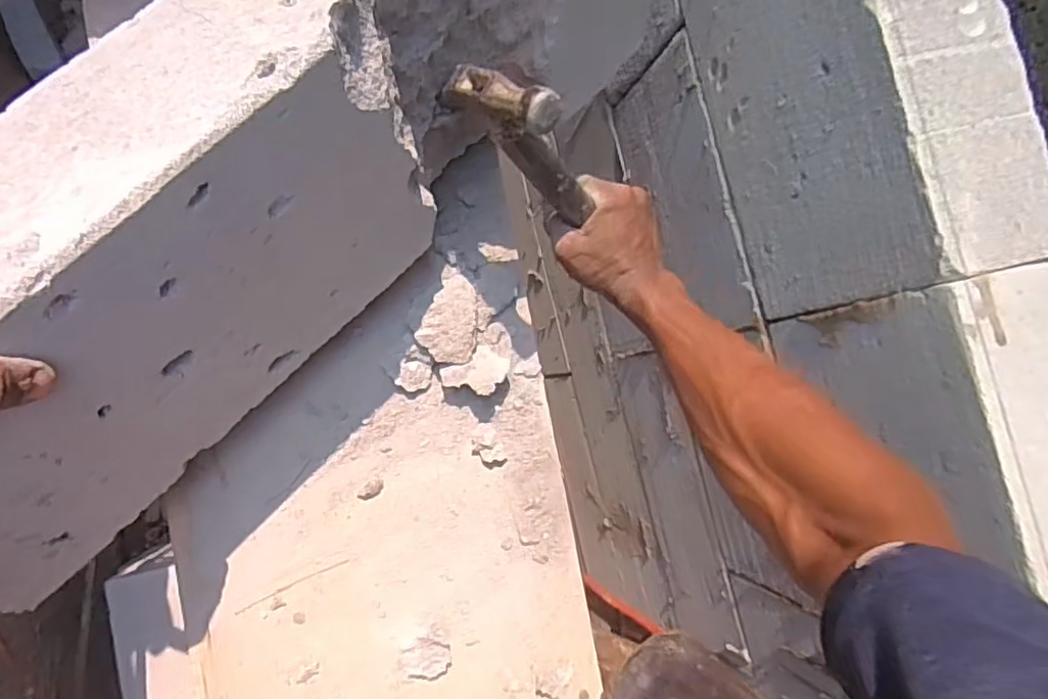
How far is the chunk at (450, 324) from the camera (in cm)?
49.9
